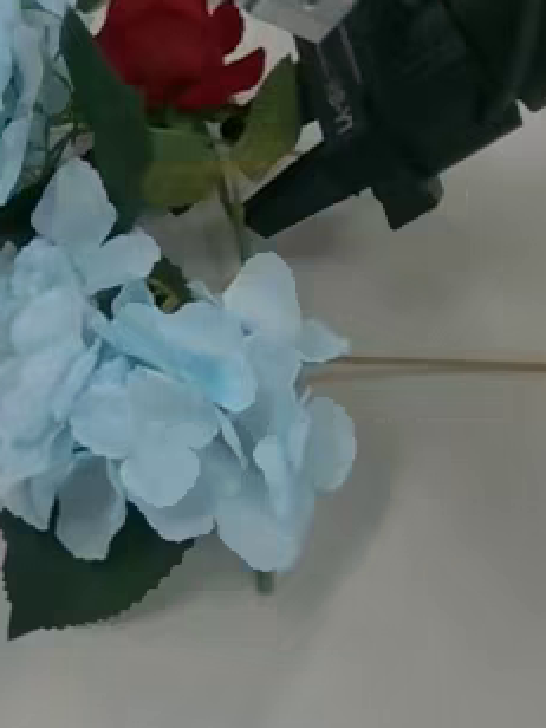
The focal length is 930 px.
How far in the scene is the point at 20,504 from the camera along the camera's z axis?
332 mm

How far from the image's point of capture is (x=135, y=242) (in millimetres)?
330

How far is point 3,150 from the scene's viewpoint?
34.9 centimetres

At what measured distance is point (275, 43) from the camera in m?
0.57

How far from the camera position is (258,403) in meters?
0.31

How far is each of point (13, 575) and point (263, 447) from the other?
10.7 centimetres

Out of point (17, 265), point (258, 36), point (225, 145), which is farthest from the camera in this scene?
point (258, 36)

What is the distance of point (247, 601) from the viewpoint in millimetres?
349

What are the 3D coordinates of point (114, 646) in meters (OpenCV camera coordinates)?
(-0.057, 0.101, 0.329)

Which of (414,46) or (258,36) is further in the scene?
(258,36)

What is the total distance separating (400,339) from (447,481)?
7.6 cm

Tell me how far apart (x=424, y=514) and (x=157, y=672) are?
0.424ft

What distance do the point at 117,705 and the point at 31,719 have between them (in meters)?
0.03

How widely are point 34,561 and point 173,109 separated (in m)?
0.22

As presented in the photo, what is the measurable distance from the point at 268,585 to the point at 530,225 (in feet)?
0.87

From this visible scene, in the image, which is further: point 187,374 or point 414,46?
point 414,46

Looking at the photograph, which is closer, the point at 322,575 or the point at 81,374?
the point at 81,374

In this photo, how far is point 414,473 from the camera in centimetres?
39.9

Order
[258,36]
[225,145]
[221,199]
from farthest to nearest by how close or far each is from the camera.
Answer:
[258,36], [221,199], [225,145]

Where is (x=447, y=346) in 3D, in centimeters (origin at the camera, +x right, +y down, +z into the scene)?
(8.3, -0.9, 44.7)

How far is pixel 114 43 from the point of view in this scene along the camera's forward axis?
0.44m

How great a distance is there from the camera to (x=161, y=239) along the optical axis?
1.475 ft

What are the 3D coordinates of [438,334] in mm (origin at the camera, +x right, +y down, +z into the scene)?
(79, -14, 450)
